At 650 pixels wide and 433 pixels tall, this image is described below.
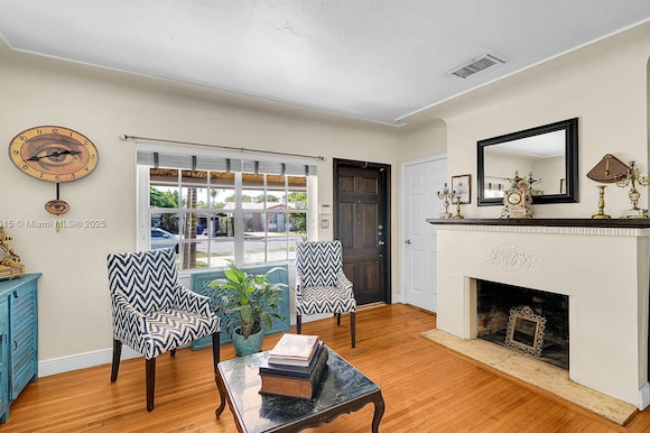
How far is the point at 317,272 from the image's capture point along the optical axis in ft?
11.3

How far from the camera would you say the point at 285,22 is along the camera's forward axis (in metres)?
1.89

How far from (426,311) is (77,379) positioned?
3715 millimetres

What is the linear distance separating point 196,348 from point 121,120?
7.27ft

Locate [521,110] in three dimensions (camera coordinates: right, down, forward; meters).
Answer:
(1.78, -0.95, 2.81)

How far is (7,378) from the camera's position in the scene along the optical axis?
6.18 ft

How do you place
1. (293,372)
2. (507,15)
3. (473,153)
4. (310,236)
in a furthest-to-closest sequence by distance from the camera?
(310,236)
(473,153)
(507,15)
(293,372)

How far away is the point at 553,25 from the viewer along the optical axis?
1.92 meters

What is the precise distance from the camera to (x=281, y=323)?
3.37 m

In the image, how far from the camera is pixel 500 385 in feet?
7.52

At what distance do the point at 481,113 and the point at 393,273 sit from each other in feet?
7.65

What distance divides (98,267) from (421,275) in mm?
3667

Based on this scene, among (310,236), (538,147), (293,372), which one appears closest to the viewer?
(293,372)

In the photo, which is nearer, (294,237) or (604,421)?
(604,421)

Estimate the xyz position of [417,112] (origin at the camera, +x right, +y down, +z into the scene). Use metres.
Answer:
(1.02, -1.15, 3.43)

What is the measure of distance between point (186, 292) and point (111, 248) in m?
0.82

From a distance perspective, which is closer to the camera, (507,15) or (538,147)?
(507,15)

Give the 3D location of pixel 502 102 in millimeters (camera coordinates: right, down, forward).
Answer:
(1695, -1082, 2967)

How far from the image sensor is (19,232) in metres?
2.38

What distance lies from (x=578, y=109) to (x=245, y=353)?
3.35 m

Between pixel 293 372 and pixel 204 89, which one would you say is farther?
pixel 204 89

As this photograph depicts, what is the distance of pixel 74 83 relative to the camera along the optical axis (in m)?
2.55

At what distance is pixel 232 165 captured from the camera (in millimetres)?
3273
